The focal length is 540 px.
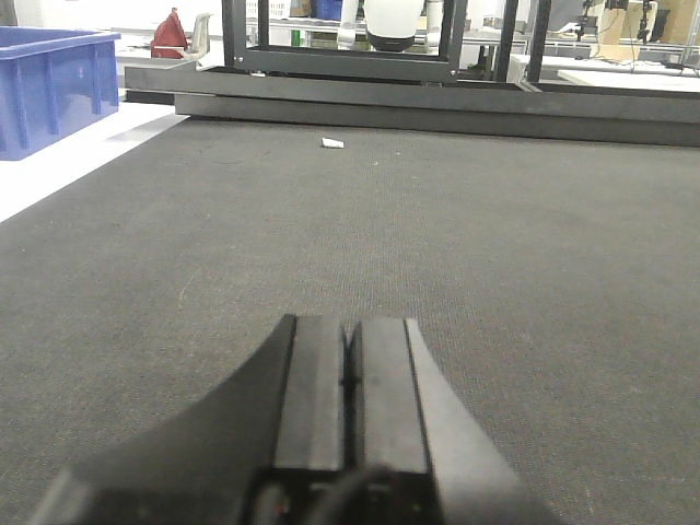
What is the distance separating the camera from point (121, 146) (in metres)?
0.855

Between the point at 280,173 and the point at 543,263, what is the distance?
36.7cm

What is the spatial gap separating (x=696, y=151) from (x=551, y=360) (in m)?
0.775

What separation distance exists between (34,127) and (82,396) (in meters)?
0.657

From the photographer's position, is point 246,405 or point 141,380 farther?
point 141,380

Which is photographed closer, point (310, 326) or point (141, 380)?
point (310, 326)

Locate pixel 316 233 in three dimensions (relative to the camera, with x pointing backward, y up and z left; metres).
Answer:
(-0.541, 0.005, 0.021)

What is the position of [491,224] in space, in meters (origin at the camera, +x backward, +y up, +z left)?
(-0.583, 0.015, -0.166)

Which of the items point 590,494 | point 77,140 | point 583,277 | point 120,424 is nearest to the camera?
point 590,494

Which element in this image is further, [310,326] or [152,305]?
[152,305]

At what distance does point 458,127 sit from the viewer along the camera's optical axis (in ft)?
3.226

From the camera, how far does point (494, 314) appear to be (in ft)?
1.339

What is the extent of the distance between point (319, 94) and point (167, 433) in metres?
0.954

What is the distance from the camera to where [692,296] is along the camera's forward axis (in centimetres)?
45.1

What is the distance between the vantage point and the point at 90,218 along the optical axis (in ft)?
1.834

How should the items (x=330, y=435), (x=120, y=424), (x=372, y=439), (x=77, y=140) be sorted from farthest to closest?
(x=77, y=140) → (x=120, y=424) → (x=372, y=439) → (x=330, y=435)

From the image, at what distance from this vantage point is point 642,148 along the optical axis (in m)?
0.931

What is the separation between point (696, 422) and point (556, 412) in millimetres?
79

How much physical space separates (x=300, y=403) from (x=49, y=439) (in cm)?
24.6

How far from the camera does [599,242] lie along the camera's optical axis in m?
0.554

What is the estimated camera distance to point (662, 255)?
0.528 metres

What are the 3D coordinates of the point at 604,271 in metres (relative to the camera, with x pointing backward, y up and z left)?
(-0.489, -0.030, -0.240)

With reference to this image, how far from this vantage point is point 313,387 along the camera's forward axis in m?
0.089
